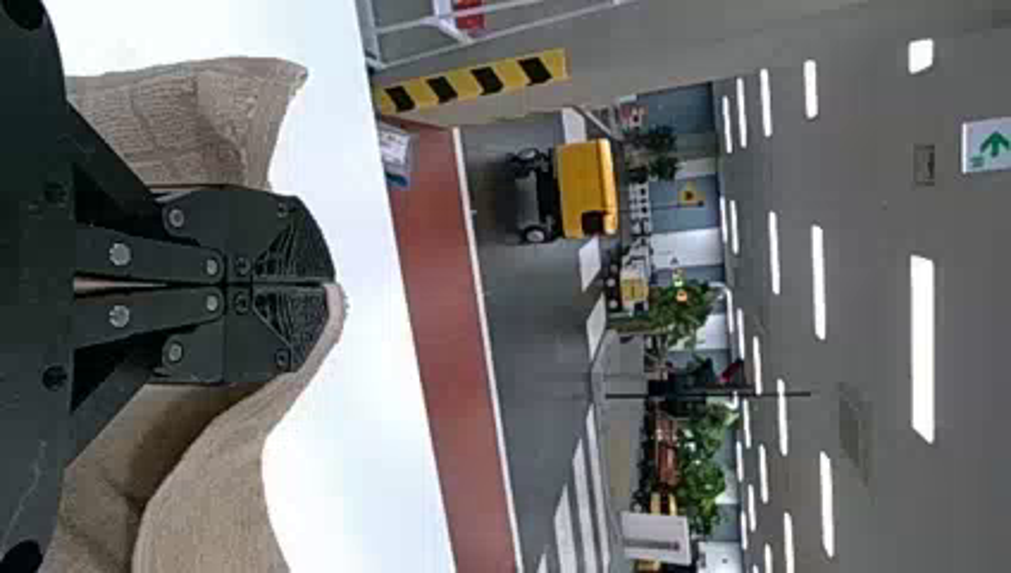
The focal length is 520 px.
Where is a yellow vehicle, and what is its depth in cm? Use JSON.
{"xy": [566, 206], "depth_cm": 396.1}
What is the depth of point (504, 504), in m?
3.29
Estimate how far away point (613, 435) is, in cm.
766.9
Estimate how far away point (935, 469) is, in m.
3.37
